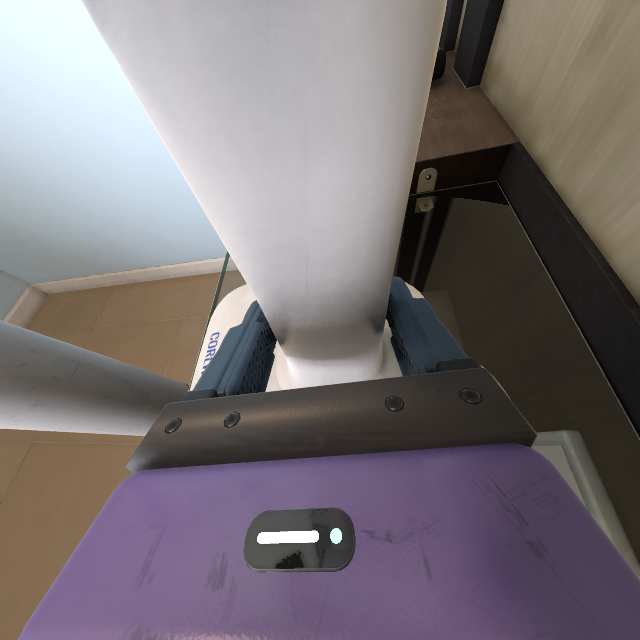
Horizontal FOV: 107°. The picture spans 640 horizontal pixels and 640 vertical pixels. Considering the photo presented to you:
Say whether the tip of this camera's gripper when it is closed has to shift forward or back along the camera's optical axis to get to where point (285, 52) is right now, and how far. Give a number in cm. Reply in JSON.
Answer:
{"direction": "back", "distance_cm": 12.6}

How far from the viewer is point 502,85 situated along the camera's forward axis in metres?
0.322

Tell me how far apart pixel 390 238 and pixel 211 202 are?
0.042 meters

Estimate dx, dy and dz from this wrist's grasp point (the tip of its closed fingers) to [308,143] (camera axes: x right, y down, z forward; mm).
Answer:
(-7, -19, -117)

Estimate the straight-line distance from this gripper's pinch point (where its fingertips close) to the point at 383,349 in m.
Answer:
0.067

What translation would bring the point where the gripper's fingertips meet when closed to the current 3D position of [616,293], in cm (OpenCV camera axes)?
(23.5, -1.3, 3.7)

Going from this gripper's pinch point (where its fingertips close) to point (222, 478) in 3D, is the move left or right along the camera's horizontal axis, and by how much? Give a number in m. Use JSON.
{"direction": "left", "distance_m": 0.026}

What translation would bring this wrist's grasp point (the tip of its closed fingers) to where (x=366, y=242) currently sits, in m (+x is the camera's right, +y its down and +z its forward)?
(0.006, -0.010, -0.097)

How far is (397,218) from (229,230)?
40 mm

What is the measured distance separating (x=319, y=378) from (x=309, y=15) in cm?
15.2

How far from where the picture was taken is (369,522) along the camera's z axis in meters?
0.040

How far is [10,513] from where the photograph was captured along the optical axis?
0.967m

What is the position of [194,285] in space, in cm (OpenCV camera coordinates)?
(-73.6, -20.2, 138.6)

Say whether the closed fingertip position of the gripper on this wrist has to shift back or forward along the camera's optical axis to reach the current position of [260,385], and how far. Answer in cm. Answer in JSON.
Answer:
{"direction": "back", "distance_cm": 3.4}

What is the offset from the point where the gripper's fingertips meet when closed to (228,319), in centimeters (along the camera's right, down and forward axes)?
(-10.6, 0.7, 10.7)

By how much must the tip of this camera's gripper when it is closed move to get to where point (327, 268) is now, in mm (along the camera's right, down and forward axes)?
(-3, -6, -91)

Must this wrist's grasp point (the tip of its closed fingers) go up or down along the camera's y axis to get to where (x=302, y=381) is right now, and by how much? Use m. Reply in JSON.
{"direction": "down", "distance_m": 0.054}

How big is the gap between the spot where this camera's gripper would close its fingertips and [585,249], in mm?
250

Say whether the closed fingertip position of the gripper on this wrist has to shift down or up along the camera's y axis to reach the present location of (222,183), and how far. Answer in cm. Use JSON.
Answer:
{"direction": "up", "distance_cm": 1.7}

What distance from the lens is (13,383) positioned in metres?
0.261
